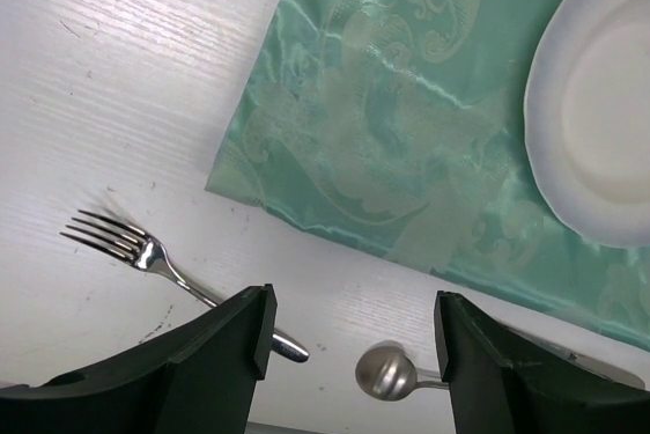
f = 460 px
Looking down from my wrist, is the round white plate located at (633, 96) off to my left? -> No.
how far till the fingertips are even with the teal patterned cloth placemat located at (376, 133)
(in cm) No need to be exact. Answer in a sentence. -> Ignoring sideways offset, the teal patterned cloth placemat is ahead of the fingertips along the gripper's pointing direction by 17 centimeters.
In a straight line, how far is the spoon from the fingertips? (in cm) No need to be exact. Answer in a sentence. -> The straight-line distance between the gripper tips and the spoon is 25 centimeters.
Could you estimate how far the fork is from the fingertips of the gripper? (in cm) No need to be exact. Answer in a sentence. -> The Euclidean distance from the gripper fingertips to the fork is 22 centimeters.
Robot, how far forward along the gripper's axis is the round white plate from your fingertips? (in cm) No need to be exact. Answer in a sentence. -> Along the tool axis, the round white plate sits beyond the tool tip by 22 centimeters.
